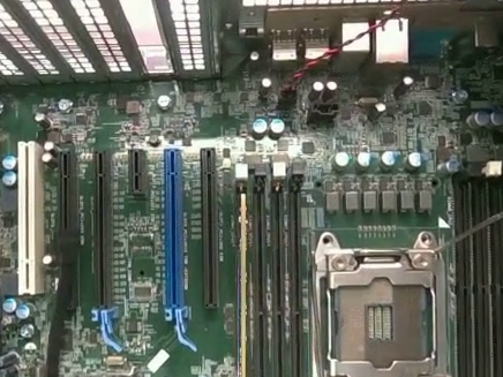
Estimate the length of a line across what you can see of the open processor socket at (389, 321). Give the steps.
True size ≈ 7.7 cm
Edges: (311, 323), (444, 321)
Size in the image = √((444 − 311)² + (323 − 321)²) = 133 px
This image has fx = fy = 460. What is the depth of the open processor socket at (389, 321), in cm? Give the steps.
Distance = focal length × true size / size in the image = 460 × 7.7 / 133 = 26.6 cm
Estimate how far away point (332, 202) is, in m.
0.257
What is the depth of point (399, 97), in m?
0.265
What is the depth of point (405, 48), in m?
0.235
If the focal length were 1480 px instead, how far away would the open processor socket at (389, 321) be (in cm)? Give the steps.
Distance = focal length × true size / size in the image = 1480 × 7.7 / 133 = 85.7 cm
